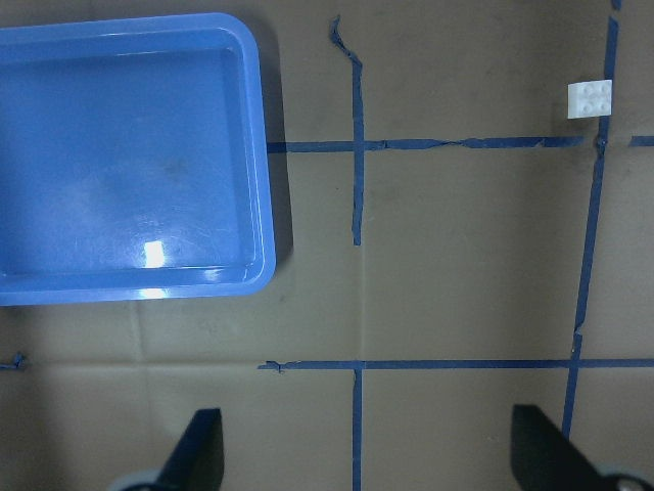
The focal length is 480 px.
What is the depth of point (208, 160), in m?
0.480
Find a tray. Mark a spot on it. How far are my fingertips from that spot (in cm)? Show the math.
Where the fingertips would meet: at (364, 416), depth ≈ 16.0 cm
Tray: at (260, 153), depth ≈ 44.6 cm
Forward = object depth - fingertip depth = 44.6 - 16.0 = 28.6 cm
Right of the fingertips ≈ -7.7 cm
Down from the fingertips ≈ -14.4 cm
Straight-line distance = sqrt(forward^2 + right^2 + down^2) = sqrt(28.6^2 + (-7.7)^2 + (-14.4)^2) = 32.9 cm
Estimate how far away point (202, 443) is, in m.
0.125
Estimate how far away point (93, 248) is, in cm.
50.6
